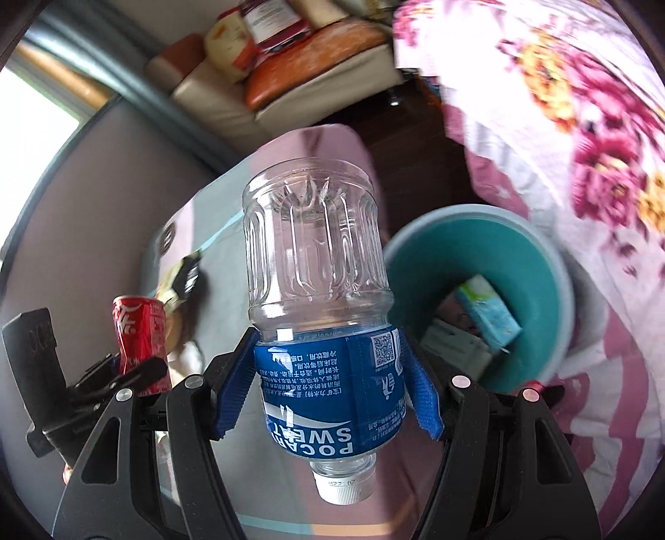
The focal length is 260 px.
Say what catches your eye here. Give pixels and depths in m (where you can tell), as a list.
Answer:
- floral quilt (581,137)
- pale green carton (454,347): 0.377 m
- clear ridged plastic bottle (320,299)
- teal bin (535,266): 0.229 m

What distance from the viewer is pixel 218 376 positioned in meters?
0.08

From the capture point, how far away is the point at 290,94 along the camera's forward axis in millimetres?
848

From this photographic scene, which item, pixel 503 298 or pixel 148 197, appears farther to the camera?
pixel 148 197

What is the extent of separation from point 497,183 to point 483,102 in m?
0.20

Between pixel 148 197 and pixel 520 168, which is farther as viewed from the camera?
pixel 148 197

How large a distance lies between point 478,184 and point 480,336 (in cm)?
33.2

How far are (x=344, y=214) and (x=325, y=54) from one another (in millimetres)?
1039

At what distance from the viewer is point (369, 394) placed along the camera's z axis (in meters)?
0.08

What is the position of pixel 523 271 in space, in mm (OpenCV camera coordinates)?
(256, 4, 263)

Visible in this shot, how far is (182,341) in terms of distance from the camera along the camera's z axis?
33.6 centimetres

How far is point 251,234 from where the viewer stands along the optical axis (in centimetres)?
10.1

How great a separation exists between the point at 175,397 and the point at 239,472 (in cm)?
25.7

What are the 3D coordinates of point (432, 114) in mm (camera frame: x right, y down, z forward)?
(452, -668, 896)

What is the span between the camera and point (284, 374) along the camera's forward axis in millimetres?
81

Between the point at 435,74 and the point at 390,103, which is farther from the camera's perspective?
the point at 390,103

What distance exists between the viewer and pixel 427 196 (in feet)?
2.63

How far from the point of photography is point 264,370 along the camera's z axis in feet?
0.29
